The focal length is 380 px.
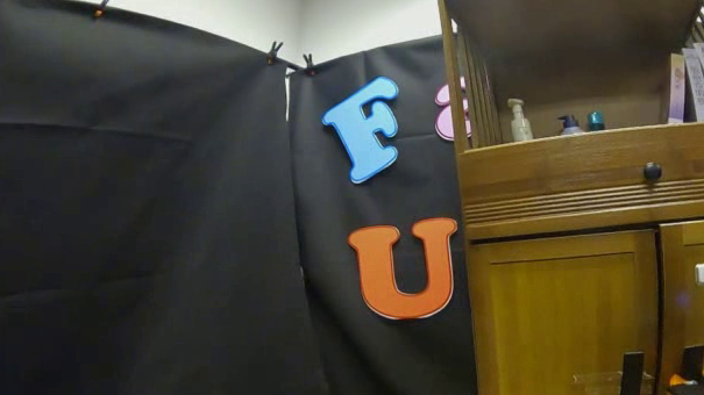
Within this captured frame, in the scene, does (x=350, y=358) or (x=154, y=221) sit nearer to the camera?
(x=154, y=221)

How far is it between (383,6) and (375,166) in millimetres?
1007

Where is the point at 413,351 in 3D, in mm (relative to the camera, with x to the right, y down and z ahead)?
(153, 474, 920)

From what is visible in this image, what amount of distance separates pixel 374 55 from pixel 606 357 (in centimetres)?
110.4

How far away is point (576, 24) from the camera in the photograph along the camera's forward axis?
615 mm

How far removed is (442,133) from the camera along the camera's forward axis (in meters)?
0.977

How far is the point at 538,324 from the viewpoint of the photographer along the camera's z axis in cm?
44.4

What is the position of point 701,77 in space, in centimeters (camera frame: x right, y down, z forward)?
(64.1, -31.3, 45.4)

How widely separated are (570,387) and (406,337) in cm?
56.8

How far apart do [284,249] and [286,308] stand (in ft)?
0.597

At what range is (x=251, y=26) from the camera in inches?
60.54

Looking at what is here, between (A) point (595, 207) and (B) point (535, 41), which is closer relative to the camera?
(A) point (595, 207)

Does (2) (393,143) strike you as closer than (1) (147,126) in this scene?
No

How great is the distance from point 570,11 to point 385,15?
3.468ft

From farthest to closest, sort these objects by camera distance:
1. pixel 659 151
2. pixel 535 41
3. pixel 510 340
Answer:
pixel 535 41 > pixel 510 340 > pixel 659 151

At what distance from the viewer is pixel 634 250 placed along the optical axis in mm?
374

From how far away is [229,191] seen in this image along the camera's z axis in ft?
3.067

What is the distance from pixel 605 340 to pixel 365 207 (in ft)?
2.465

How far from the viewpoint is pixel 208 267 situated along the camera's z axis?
0.834 m

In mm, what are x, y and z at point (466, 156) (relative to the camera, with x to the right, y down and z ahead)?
(165, -72, 527)

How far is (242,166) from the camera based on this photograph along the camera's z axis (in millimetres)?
982

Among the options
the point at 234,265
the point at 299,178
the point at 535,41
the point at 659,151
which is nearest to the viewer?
the point at 659,151

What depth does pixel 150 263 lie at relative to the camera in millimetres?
732
